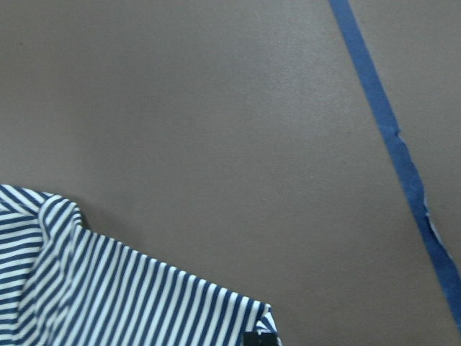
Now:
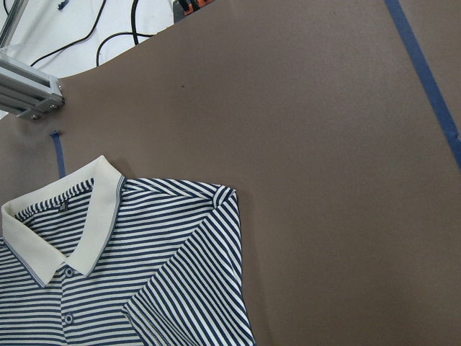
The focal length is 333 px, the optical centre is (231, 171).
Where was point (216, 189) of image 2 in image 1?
[44, 201]
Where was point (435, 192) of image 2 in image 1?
[363, 219]
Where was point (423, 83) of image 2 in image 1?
[353, 58]
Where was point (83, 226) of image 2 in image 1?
out of view
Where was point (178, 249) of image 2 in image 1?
out of view
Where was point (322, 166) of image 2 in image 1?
[206, 171]
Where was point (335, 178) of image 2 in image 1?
[223, 191]
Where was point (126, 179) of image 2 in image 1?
out of view
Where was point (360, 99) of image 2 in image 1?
[266, 75]
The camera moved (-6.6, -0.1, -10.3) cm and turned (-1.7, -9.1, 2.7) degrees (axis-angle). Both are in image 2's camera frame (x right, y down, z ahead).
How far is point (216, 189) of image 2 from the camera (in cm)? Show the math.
In image 1: (44, 201)
Lens distortion: small
Corrected for the turn = (44, 201) rotated by (1.7, 9.1, -2.7) degrees = (110, 196)
Disparity in x = 110 − 216 = -106 px
Pixels from centre = 110 − 231 = -121 px
Depth = (focal length × move right − pixels from centre × move ahead) ÷ disparity = (333 × (-6.6) − (-121) × (-10.3)) ÷ (-106) = (-2197.8 − 1246.3) ÷ (-106) = -3444.1 ÷ (-106) = 32.5 cm
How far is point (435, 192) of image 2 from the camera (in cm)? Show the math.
In image 1: (363, 219)
Lens distortion: small
Corrected for the turn = (363, 219) rotated by (1.7, 9.1, -2.7) degrees = (430, 204)
Disparity in y = 204 − 192 = 12 px
Pixels from centre = 204 − 171 = 33 px
Depth = (focal length × move down − pixels from centre × move ahead) ÷ disparity = (333 × (-0.1) − 33 × (-10.3)) ÷ 12 = (-33.3 − (-339.9)) ÷ 12 = 306.6 ÷ 12 = 25.6 cm
